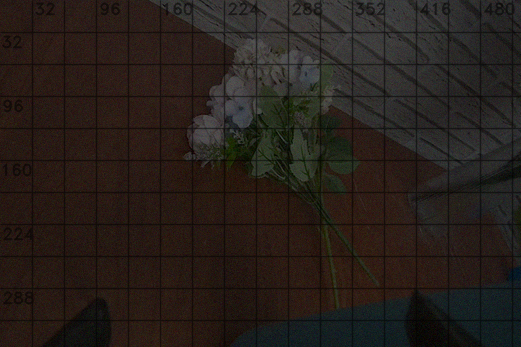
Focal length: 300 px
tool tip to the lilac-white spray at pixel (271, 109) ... 25 centimetres
